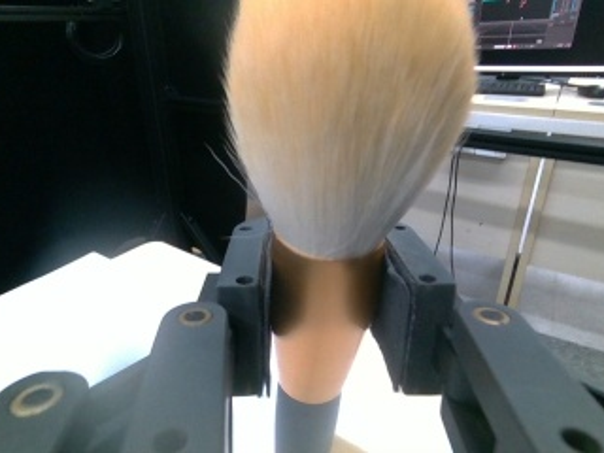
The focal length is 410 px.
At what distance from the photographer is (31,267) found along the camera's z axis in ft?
4.338

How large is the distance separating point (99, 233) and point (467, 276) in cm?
136.0

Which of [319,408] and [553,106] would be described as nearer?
[319,408]

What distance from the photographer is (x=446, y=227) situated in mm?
1426

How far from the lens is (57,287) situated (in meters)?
0.506

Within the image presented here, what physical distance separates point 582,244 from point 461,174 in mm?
398

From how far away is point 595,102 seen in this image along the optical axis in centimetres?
117.4

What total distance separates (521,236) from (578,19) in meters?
0.705

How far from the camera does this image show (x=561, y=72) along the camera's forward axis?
139.4cm

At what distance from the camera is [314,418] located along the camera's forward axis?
127 mm

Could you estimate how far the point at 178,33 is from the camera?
4.407 ft

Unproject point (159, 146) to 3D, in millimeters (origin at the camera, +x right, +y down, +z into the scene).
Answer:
(-514, -289, 1454)

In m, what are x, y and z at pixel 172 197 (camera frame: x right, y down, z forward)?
(-0.500, -0.113, 1.563)

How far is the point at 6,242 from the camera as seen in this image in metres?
1.238

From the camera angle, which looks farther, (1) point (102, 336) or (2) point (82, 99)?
(2) point (82, 99)

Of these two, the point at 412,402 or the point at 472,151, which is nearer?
the point at 412,402

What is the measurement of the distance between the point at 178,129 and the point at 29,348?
3.735ft
